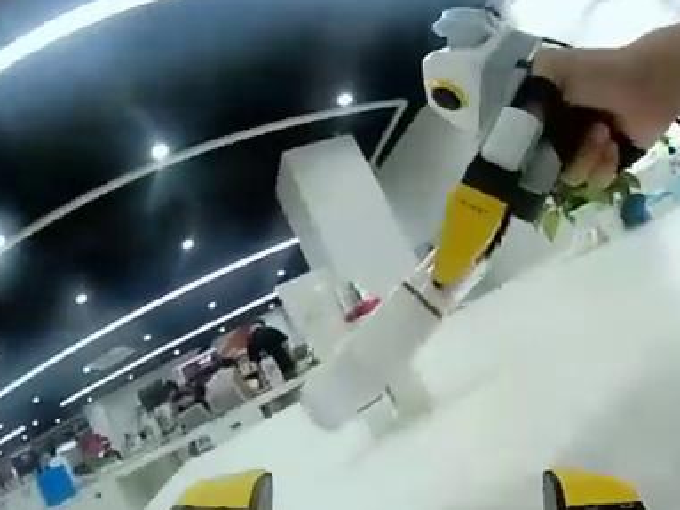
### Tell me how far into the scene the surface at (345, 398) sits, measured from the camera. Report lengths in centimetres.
Around 17.4 centimetres.

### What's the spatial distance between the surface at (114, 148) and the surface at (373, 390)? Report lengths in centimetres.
Around 272.1 centimetres, point to point.

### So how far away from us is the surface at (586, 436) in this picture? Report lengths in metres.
Its depth is about 0.142 metres.

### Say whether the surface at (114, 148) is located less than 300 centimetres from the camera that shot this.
Yep

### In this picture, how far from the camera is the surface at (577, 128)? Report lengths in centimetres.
Depth: 19.1 centimetres.

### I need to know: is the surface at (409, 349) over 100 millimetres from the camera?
Yep

